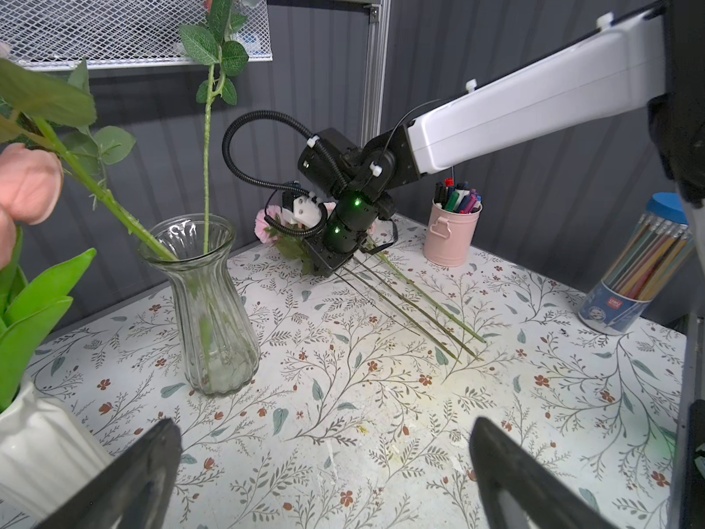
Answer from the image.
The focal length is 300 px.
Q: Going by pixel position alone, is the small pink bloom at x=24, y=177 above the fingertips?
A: Yes.
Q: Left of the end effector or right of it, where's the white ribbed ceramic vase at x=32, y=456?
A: Left.
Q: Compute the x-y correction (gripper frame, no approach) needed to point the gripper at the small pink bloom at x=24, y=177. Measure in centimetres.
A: Left 17 centimetres, up 5 centimetres.
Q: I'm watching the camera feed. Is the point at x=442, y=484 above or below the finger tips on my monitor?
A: Below.
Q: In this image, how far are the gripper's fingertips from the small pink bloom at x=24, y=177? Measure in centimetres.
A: Approximately 20 centimetres.
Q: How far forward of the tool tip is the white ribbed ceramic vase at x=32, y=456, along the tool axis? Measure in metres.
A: Approximately 0.07 metres.
